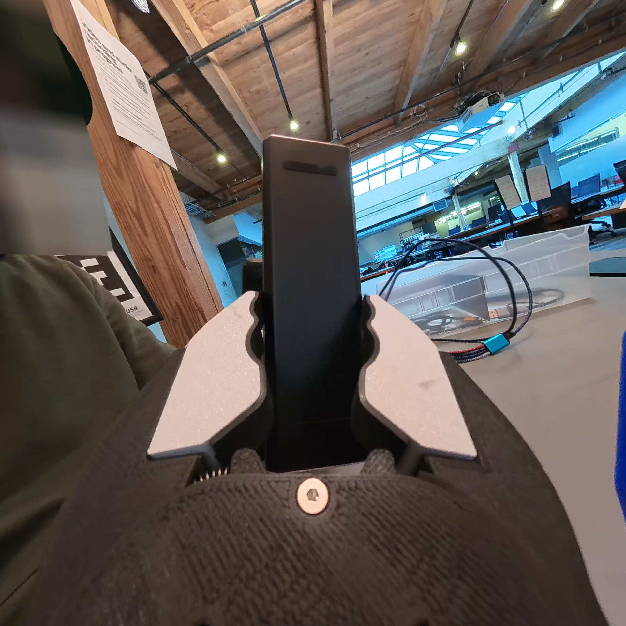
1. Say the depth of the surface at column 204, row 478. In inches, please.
~2.5 in
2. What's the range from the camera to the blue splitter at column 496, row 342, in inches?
~12.3 in
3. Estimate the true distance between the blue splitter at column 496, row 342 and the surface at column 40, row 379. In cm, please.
~49.4 cm
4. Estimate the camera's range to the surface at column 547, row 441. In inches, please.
~6.8 in
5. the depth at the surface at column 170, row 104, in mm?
~3149 mm
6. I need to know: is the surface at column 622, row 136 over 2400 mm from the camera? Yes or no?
Yes
